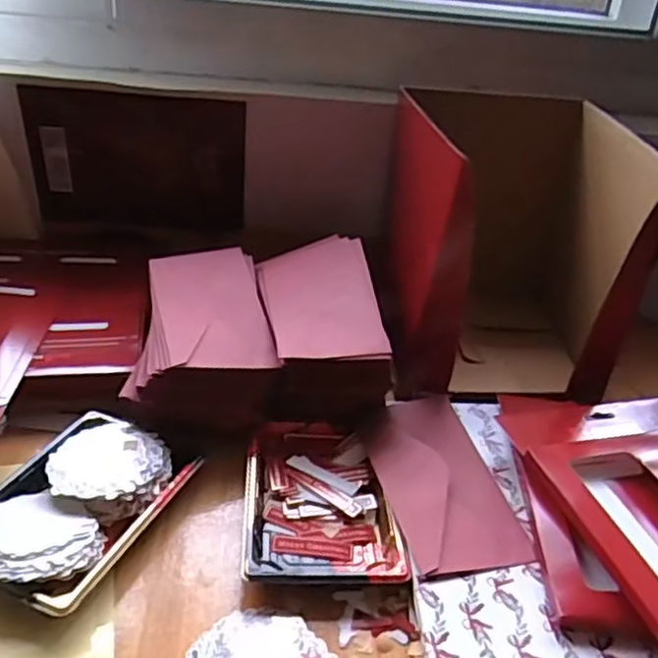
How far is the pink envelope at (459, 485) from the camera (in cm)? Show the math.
Edges: (407, 401), (480, 570)
Physical span ≈ 14.4 cm
Apparent span = √((480 − 407)² + (570 − 401)²) = 184 px
Focal length ≈ 670 px
Depth = focal length × physical span / apparent span = 670 × 14.4 / 184 = 52.4 cm
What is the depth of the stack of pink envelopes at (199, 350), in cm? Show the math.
Edges: (228, 248), (228, 430)
Physical span ≈ 16.4 cm
Apparent span = 430 − 248 = 182 px
Depth = focal length × physical span / apparent span = 670 × 16.4 / 182 = 60.4 cm
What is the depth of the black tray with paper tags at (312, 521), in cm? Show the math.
Edges: (241, 557), (408, 557)
Physical span ≈ 12.9 cm
Apparent span = 408 − 241 = 167 px
Depth = focal length × physical span / apparent span = 670 × 12.9 / 167 = 51.8 cm
